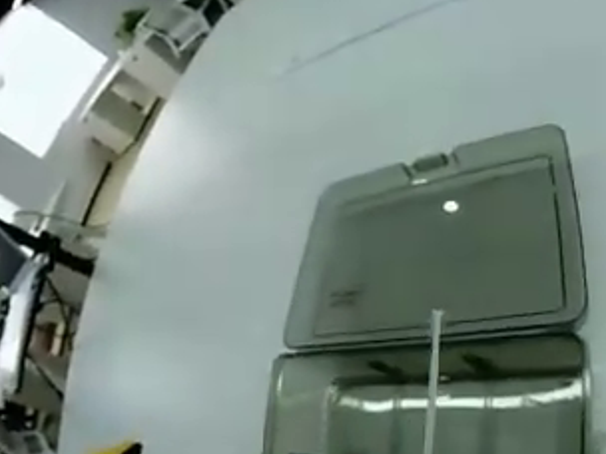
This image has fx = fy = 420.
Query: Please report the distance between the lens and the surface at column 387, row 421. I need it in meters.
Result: 0.208 meters.
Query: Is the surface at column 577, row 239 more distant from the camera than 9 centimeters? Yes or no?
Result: Yes.
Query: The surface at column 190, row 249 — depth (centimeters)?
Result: 46.5 centimeters.
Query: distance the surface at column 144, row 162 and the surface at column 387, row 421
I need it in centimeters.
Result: 74.7 centimeters.
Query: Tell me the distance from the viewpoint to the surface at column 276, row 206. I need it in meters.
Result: 0.382 meters.
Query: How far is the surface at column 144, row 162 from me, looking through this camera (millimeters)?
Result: 811 millimeters.
